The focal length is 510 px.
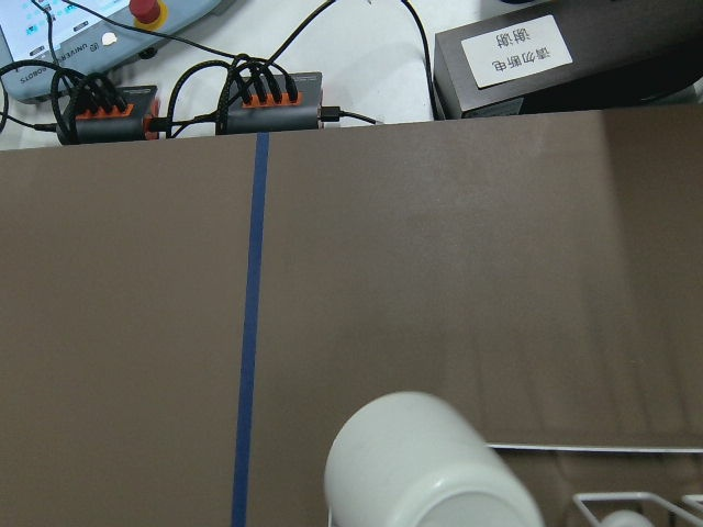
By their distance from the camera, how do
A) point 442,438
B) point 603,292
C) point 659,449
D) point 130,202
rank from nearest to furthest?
point 442,438, point 659,449, point 603,292, point 130,202

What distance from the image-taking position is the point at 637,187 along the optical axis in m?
0.35

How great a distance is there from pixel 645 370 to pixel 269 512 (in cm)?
25.4

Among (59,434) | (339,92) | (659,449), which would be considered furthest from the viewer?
(339,92)

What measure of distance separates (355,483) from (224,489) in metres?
0.17

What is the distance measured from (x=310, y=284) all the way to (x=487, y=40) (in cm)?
26.0

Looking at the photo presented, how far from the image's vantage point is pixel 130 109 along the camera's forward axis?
1.662 ft

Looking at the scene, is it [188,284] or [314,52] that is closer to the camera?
[188,284]

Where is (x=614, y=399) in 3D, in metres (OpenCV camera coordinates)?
(0.163, 0.086, 0.316)

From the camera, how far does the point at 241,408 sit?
13.58 inches

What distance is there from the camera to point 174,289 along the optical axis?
1.224 ft

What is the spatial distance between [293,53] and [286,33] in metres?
0.03

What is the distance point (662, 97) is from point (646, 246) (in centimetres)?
20.7

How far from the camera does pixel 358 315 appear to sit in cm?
35.1

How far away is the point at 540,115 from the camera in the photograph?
0.37 m

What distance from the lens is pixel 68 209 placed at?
0.40 m

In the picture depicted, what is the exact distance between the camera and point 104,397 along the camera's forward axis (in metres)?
0.36

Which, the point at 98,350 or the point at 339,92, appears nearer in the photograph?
the point at 98,350

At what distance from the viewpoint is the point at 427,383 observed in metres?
0.33

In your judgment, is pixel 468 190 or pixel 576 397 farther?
pixel 468 190

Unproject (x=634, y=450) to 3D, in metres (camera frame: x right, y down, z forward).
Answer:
(0.168, 0.113, 0.302)

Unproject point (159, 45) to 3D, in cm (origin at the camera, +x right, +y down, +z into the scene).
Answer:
(-20.9, -23.4, 54.9)

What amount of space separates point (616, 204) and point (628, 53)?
0.15 meters
